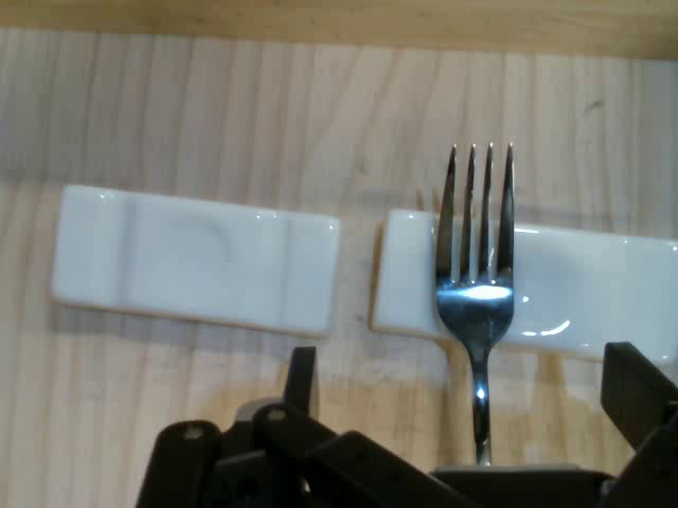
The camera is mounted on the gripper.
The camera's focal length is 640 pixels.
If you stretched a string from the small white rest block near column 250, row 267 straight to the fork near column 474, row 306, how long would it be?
approx. 80 mm
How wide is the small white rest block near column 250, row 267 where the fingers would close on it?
approx. 43 mm
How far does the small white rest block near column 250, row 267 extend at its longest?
approx. 102 mm
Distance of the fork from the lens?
approx. 216 mm
